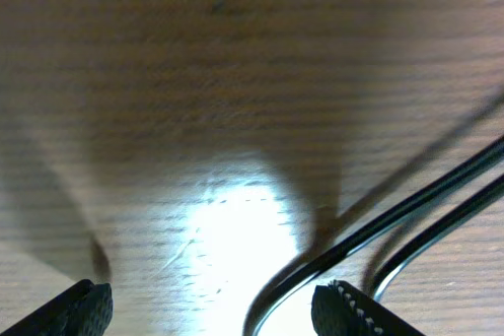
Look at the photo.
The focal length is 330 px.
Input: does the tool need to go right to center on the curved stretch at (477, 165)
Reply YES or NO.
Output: YES
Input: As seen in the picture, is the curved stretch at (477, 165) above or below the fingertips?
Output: above
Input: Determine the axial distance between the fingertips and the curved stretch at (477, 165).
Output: 0.7 cm
